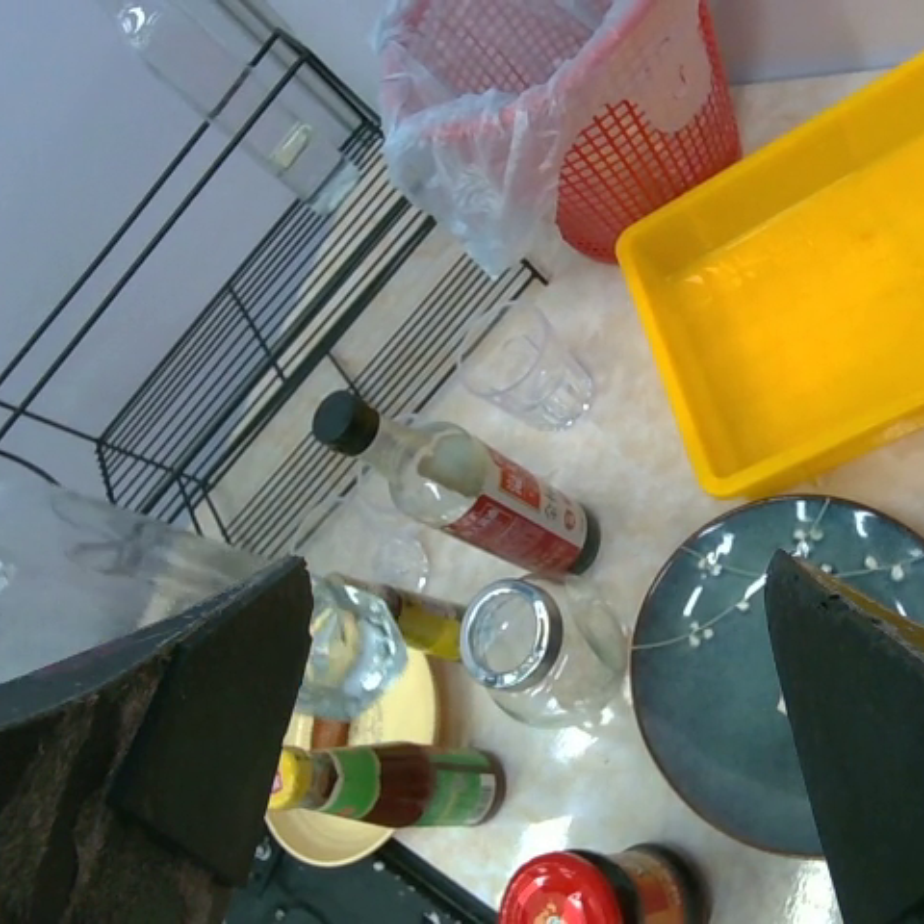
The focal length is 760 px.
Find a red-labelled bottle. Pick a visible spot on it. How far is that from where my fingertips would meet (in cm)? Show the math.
Where the fingertips would meet: pixel (541, 570), depth ≈ 14.9 cm
Red-labelled bottle: pixel (451, 482), depth ≈ 45.1 cm
Ahead = object depth - fingertip depth = 45.1 - 14.9 = 30.2 cm
Right of the fingertips ≈ -6.1 cm
Down from the fingertips ≈ -1.2 cm
Distance = √(ahead² + right² + down²) = √(30.2² + (-6.1)² + (-1.2)²) = 30.8 cm
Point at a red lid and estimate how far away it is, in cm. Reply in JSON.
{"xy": [557, 886], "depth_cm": 36.0}
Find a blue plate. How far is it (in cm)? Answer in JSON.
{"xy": [707, 697], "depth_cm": 48.6}
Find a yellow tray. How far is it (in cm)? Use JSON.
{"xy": [853, 287], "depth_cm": 54.8}
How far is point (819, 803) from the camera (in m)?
0.12
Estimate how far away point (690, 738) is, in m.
0.48
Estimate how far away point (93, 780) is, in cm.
7.7
